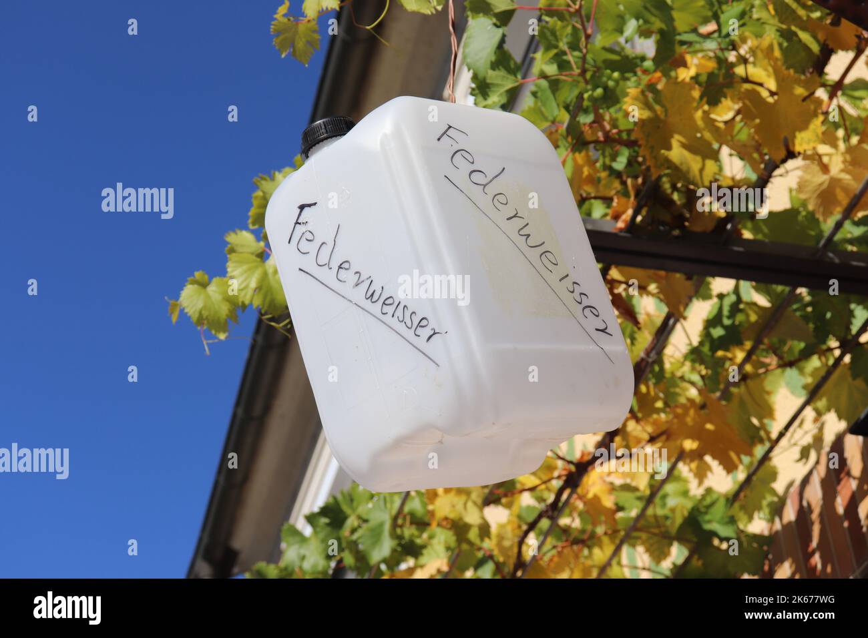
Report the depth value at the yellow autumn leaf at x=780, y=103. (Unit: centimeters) 149.2 cm
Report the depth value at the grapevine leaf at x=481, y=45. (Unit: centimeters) 153.4 cm
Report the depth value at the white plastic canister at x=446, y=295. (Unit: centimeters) 93.3 cm
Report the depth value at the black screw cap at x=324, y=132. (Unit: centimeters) 106.1 cm
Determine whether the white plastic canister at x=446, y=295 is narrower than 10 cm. nope
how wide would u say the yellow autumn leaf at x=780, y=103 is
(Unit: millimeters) 90 mm
